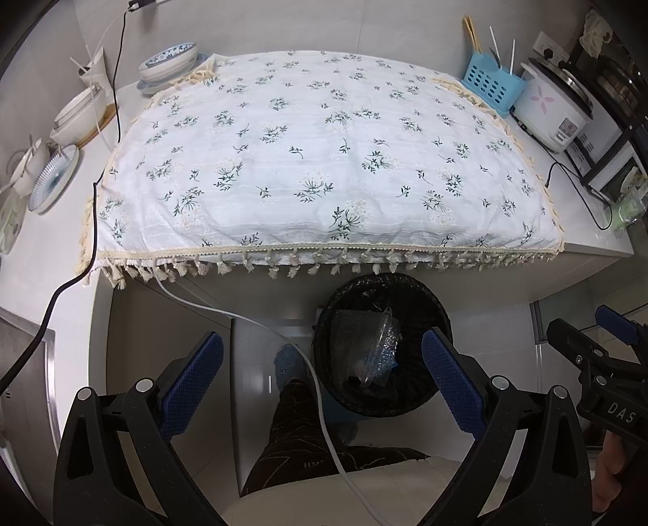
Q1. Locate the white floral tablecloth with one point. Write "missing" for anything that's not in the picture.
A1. column 324, row 162

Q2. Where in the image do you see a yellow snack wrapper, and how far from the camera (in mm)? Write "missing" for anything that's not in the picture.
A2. missing

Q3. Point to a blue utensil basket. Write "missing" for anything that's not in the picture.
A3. column 492, row 87

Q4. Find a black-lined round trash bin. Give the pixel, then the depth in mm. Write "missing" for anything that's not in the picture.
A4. column 435, row 320, 480 millimeters

